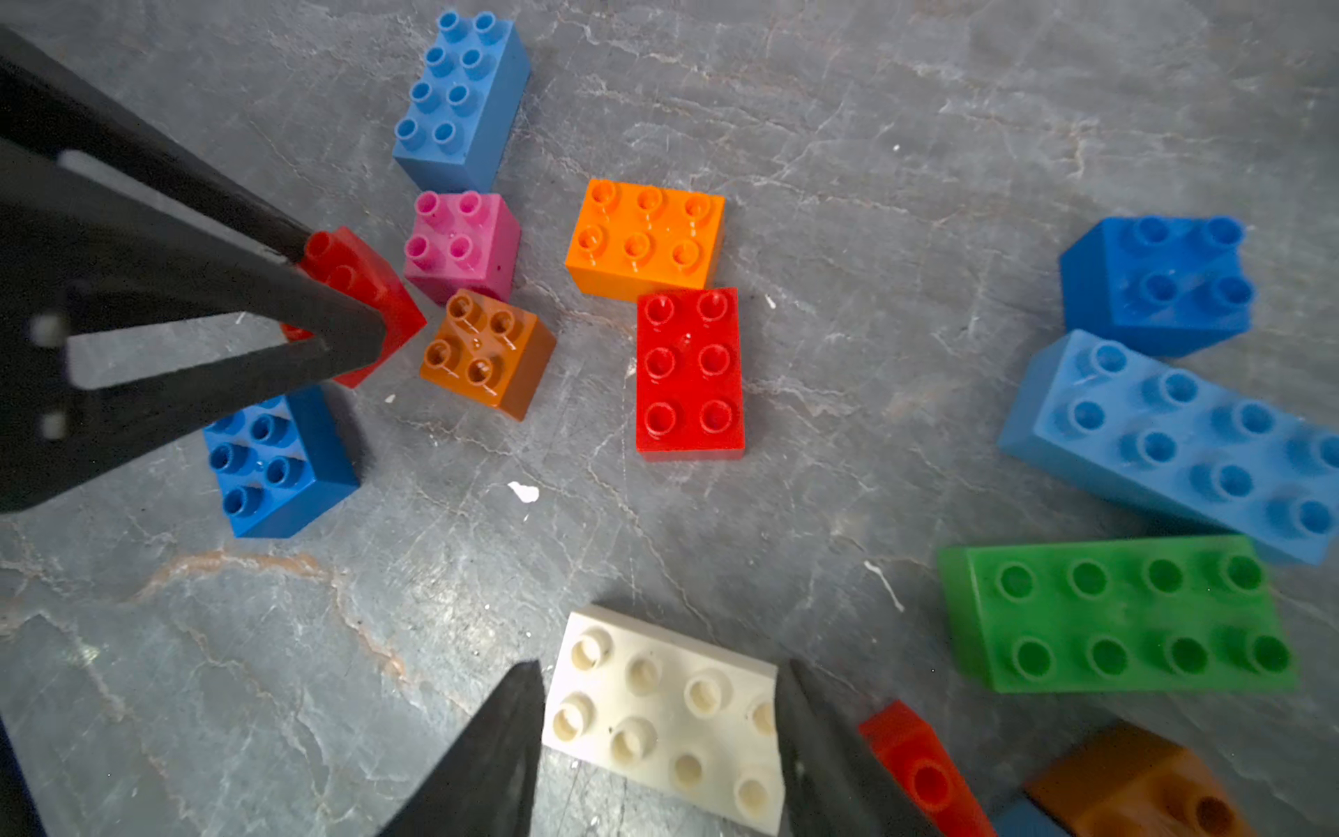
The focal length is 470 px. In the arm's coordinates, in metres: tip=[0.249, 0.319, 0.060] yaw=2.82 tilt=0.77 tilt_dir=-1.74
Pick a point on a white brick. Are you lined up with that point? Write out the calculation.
White brick: at (658, 716)
Where the gripper would land if it went straight down: (676, 657)
Offset right in the picture ≈ -0.004 m
Offset up in the picture ≈ -0.013 m
Picture right, in the arm's axes = (cos(yaw), sin(yaw)) = (cos(2.82), sin(2.82)) = (-0.949, 0.316)
Picture up, in the arm's axes = (-sin(yaw), cos(yaw)) = (-0.316, -0.949)
Move = offset right · picture right + offset up · picture up = -0.004 · (-0.949, 0.316) + (-0.013) · (-0.316, -0.949) = (0.008, 0.011) m
Goal = tip + move = (0.249, 0.319) + (0.008, 0.011) = (0.257, 0.330) m
Length of the move = √(0.008² + 0.011²) = 0.014 m
Lined up (within 0.02 m)? 0.014 < 0.02, so yes
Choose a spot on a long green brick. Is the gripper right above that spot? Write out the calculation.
Long green brick: at (1116, 617)
Where the gripper would land if it went straight down: (676, 657)
Offset right in the picture ≈ 0.106 m
Offset up in the picture ≈ 0.011 m
Picture right, in the arm's axes = (cos(yaw), sin(yaw)) = (cos(2.82), sin(2.82)) = (-0.949, 0.316)
Picture up, in the arm's axes = (-sin(yaw), cos(yaw)) = (-0.316, -0.949)
Move = offset right · picture right + offset up · picture up = 0.106 · (-0.949, 0.316) + 0.011 · (-0.316, -0.949) = (-0.104, 0.023) m
Goal = tip + move = (0.249, 0.319) + (-0.104, 0.023) = (0.145, 0.342) m
Length of the move = √((-0.104)² + 0.023²) = 0.107 m
Lined up (within 0.02 m)? 0.107 ≥ 0.02, so no
